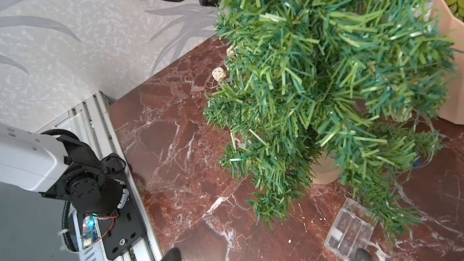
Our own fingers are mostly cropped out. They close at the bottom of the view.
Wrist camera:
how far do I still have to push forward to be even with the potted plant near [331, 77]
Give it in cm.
11.5 centimetres.

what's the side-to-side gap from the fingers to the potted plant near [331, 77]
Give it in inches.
1.9 inches to the right.

